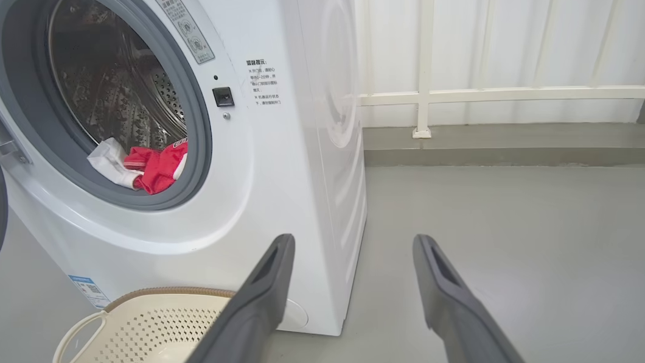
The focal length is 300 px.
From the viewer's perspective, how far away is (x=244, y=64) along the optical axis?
0.323m

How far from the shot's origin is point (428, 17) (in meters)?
1.062

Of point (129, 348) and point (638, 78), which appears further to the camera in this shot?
point (638, 78)

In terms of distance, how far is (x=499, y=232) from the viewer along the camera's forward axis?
2.436 ft

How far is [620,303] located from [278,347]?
67.7 cm

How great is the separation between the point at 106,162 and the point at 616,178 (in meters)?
1.337

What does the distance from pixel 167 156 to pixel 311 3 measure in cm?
32.7

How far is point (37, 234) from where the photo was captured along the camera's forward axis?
0.571 m

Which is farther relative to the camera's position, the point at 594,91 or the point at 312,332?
the point at 594,91

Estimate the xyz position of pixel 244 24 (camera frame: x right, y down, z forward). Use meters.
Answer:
(-0.073, -0.146, 0.305)

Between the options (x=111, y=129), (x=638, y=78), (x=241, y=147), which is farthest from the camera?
(x=638, y=78)

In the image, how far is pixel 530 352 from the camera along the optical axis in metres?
0.452

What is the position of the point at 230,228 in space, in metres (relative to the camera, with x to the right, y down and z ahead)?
(-0.134, 0.069, 0.440)

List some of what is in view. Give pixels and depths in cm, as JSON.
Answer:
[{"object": "pale panelled wall", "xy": [502, 31], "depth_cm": 106.7}, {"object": "white railing", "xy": [539, 93], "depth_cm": 106.9}, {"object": "low grey kerb", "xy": [533, 155], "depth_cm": 100.7}]

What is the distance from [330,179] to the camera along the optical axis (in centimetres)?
45.4

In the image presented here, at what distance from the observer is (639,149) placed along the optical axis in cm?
88.8

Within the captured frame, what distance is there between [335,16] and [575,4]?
3.371ft

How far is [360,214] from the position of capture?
0.741 m
